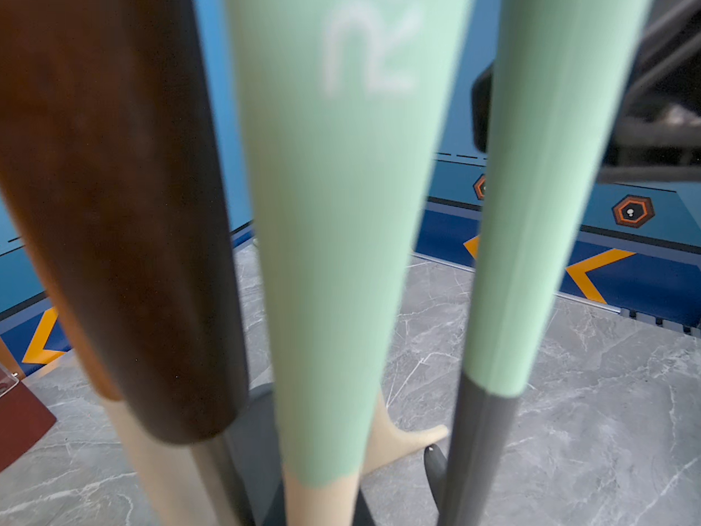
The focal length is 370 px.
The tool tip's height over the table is 250 mm.
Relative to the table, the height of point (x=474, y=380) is 294 mm.
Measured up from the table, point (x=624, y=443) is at 0 mm.
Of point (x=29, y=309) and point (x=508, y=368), point (x=29, y=309) is lower.
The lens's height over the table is 345 mm.
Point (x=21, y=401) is 48 mm above the table.
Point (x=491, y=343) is 302 mm above the table.
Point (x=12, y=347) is 27 mm above the table.
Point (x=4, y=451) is 16 mm above the table.
